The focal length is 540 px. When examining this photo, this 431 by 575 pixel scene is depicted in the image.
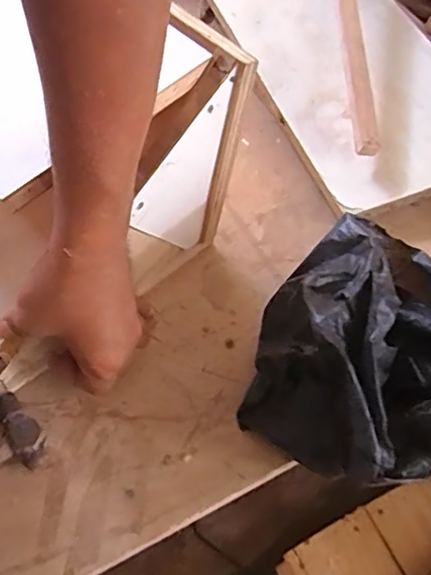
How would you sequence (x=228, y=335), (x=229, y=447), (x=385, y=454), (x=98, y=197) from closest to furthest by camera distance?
(x=98, y=197), (x=385, y=454), (x=229, y=447), (x=228, y=335)

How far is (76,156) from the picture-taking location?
305 millimetres

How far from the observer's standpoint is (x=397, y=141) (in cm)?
57.3

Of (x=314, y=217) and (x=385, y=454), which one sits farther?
(x=314, y=217)

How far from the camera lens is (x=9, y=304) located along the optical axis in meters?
0.497

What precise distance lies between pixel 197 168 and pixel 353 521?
0.384m

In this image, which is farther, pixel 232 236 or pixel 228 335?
pixel 232 236

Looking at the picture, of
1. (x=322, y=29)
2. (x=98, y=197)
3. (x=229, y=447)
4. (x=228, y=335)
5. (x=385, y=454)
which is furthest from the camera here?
(x=322, y=29)

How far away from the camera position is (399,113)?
0.597 m

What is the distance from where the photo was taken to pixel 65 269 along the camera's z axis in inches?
13.72

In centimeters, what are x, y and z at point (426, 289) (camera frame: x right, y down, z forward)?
(17.8, 0.2, 45.1)

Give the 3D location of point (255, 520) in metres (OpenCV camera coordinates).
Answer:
(0.080, 0.456, 1.095)

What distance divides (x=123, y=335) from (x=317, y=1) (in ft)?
1.759

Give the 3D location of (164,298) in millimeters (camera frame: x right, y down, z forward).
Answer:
(-47, 9, 510)

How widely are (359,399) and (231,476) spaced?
0.122 meters

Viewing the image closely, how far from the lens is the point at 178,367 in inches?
18.67

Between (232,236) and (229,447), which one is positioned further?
(232,236)

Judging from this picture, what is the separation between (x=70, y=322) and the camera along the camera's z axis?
36.7 centimetres

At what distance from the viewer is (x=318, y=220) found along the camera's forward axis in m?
0.555

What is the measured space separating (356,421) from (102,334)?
0.606 feet

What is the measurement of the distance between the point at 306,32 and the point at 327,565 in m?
0.598

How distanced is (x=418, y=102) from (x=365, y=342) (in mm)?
355

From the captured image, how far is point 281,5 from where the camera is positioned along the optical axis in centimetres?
69.1
